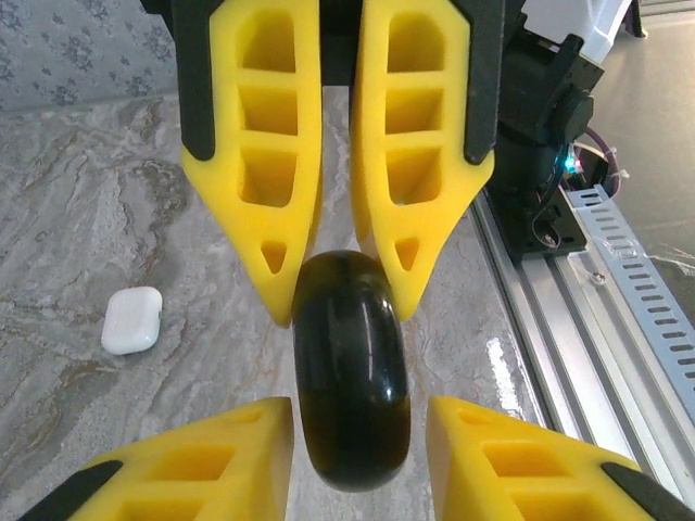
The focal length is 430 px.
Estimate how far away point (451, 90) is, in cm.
7.9
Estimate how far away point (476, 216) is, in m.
0.419
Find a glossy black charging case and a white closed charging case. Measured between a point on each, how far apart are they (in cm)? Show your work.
Glossy black charging case: pixel (349, 369), depth ≈ 6.9 cm
White closed charging case: pixel (133, 320), depth ≈ 34.8 cm
Offset in the image plane ≈ 18.3 cm
Depth offset = 34.8 - 6.9 = 27.9 cm
Distance = √(offset in the image plane² + depth offset²) = √(18.3² + 27.9²) = 33.4 cm
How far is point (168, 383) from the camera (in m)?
0.337
